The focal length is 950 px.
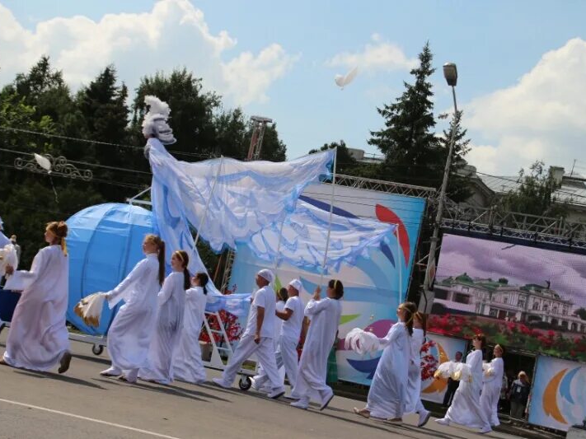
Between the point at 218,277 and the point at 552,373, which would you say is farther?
the point at 218,277

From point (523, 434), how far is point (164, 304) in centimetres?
1484

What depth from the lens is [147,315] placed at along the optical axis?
486 inches

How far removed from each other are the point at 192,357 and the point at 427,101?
43.2 meters

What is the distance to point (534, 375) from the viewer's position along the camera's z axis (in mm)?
26127

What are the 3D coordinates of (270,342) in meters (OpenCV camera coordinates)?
(-0.35, 1.94, 15.01)

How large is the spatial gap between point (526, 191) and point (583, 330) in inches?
1149

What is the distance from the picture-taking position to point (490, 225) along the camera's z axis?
27.9m

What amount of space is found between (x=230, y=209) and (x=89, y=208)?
3476 mm

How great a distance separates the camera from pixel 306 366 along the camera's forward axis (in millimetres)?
14483

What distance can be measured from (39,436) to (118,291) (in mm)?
5392

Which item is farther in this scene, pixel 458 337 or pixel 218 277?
pixel 218 277

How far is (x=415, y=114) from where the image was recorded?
55888mm

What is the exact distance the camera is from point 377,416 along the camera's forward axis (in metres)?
14.4

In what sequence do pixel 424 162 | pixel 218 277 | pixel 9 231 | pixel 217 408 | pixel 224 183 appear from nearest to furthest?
pixel 217 408 → pixel 224 183 → pixel 218 277 → pixel 9 231 → pixel 424 162

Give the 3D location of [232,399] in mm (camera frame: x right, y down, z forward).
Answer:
(-815, 2435, 12909)

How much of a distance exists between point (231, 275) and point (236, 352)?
1337cm

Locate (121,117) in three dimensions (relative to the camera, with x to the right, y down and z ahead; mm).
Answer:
(-10455, -6234, 58189)

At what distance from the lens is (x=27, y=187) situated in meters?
47.8

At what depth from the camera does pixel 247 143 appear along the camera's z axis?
6598 cm

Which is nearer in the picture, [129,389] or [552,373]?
[129,389]

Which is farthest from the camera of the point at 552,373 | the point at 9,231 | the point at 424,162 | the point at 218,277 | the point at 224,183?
the point at 424,162

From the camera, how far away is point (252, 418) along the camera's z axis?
34.7ft
